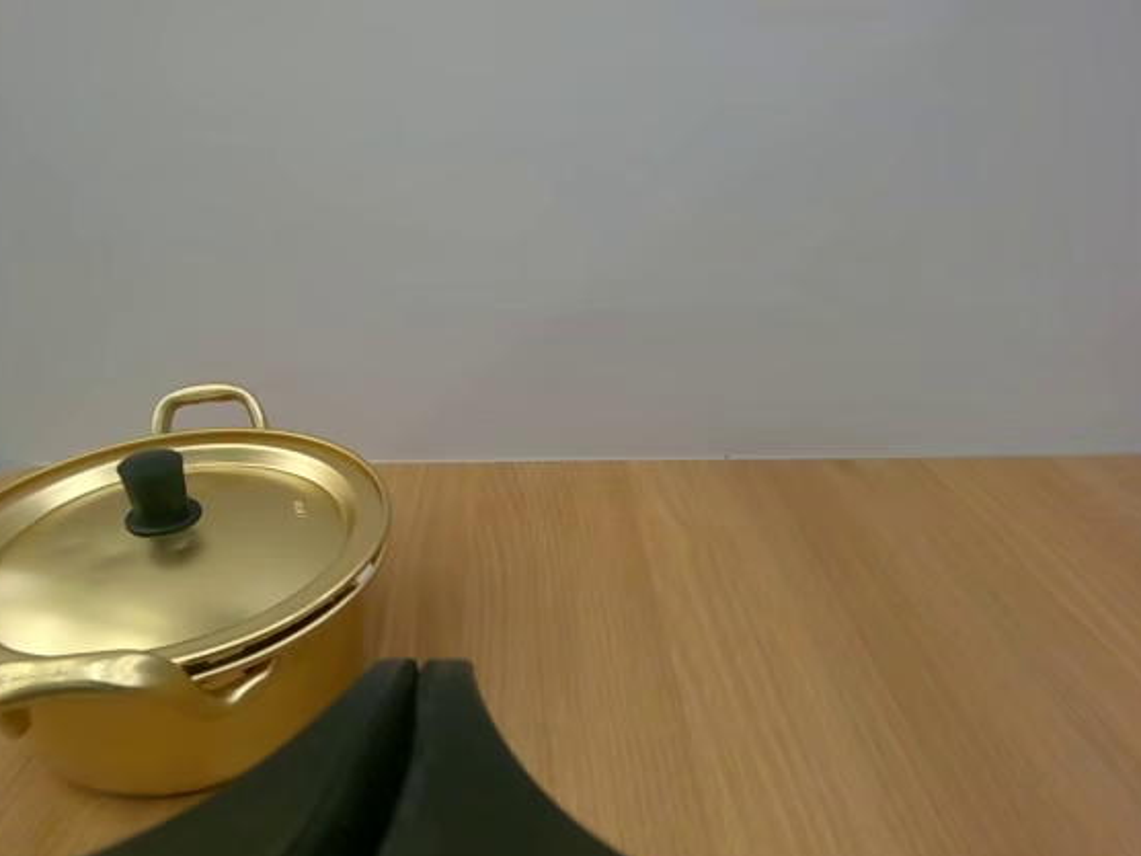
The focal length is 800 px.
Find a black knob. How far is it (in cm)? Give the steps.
Location: (163, 508)
Endpoints: (154, 451), (166, 532)
Apparent size = √((166 − 154)² + (532 − 451)²) = 82 px
Physical size ≈ 3.0 cm
Depth = focal length × physical size / apparent size = 800 × 3.0 / 82 = 29.3 cm
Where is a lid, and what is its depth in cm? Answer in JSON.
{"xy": [181, 545], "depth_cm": 28.1}
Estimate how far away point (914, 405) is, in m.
0.485
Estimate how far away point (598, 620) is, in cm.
36.0
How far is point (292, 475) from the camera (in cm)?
33.3
